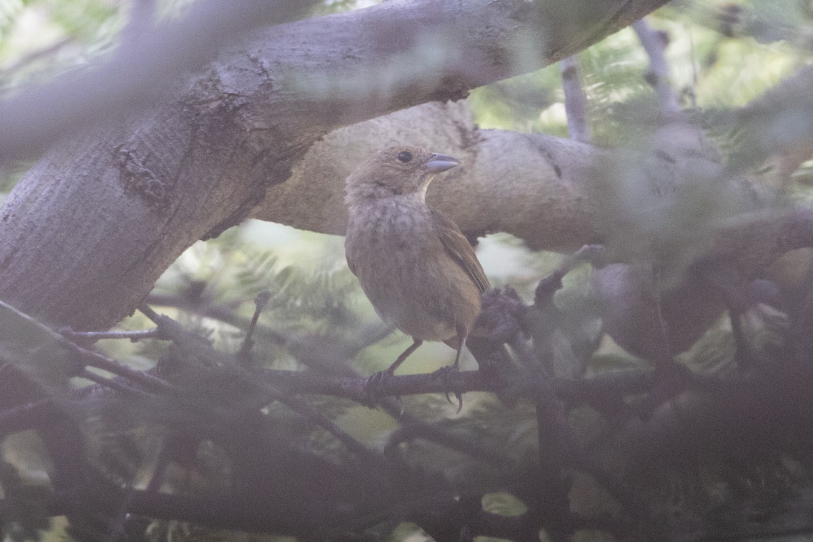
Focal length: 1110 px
[request] How far from the camera would you say the thin twig at (109, 335) is (cm)?
[reply] 42.8 cm
